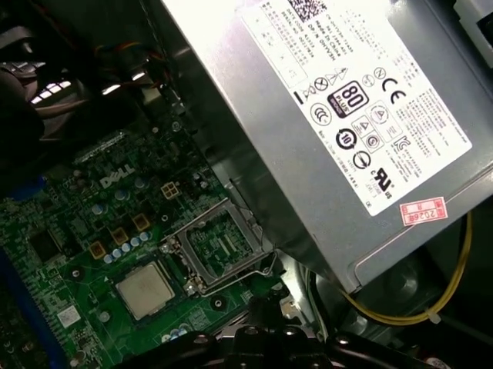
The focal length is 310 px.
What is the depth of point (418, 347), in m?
0.209
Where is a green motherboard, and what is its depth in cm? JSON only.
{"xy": [129, 247], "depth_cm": 21.8}
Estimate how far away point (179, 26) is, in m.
0.097
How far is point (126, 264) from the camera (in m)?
0.223
